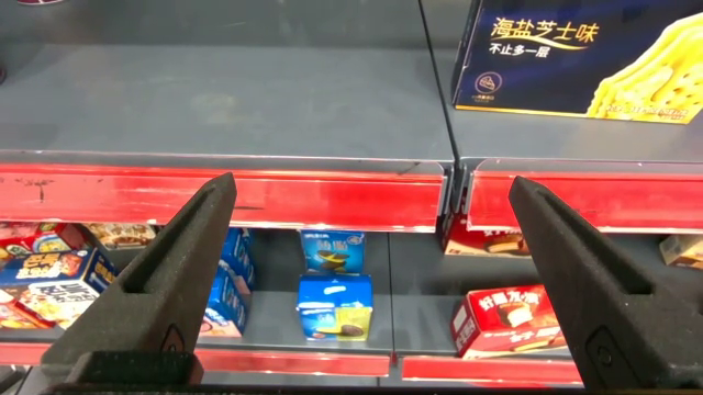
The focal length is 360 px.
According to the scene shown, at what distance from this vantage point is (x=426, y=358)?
1.817 feet

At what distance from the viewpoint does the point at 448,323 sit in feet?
1.905

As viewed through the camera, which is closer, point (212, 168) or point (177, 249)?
point (177, 249)

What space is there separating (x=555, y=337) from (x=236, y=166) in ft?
1.620

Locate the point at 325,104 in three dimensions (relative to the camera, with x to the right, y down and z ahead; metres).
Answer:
(-0.018, -0.068, 0.266)

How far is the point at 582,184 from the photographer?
0.749ft

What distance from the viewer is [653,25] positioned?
8.03 inches

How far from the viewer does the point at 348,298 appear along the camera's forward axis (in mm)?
472

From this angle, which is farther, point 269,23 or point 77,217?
point 269,23

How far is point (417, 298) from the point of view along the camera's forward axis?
60.7cm

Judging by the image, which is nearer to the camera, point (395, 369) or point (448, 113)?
point (448, 113)

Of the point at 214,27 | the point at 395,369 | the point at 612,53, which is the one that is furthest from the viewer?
the point at 395,369

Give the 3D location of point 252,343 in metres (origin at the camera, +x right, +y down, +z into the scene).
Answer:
(-0.153, 0.230, 0.560)

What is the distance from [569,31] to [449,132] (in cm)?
8.9

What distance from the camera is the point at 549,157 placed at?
22.8cm

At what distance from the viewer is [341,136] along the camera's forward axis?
0.244 m

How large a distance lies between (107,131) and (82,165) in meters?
0.029

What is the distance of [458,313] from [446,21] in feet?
1.310

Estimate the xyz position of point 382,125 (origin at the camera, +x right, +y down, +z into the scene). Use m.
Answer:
(0.023, -0.050, 0.251)

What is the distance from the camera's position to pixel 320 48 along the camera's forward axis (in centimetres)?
31.5

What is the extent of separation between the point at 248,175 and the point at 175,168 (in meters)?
0.050

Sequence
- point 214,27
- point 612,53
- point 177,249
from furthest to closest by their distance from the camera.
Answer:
point 214,27 > point 612,53 > point 177,249

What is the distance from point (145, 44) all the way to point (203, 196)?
11.64 inches
